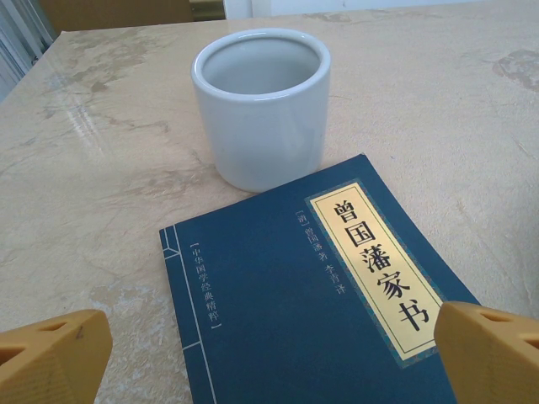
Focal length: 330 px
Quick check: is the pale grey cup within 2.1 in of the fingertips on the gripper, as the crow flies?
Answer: no
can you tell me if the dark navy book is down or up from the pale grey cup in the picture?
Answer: down
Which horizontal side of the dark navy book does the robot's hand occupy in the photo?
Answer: left
